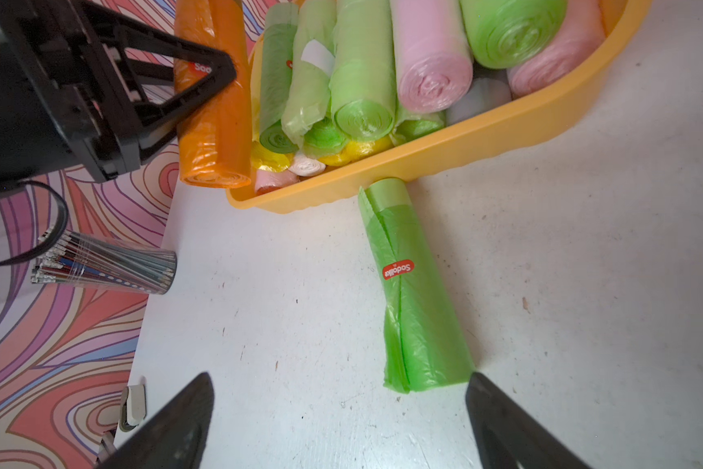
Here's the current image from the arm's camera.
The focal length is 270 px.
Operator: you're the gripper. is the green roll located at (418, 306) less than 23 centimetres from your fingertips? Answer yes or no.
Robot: Yes
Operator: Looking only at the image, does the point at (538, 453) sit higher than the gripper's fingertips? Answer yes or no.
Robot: No
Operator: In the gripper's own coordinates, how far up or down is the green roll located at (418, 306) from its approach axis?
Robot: Down 3.7 centimetres
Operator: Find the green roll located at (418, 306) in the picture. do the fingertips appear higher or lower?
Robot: Lower
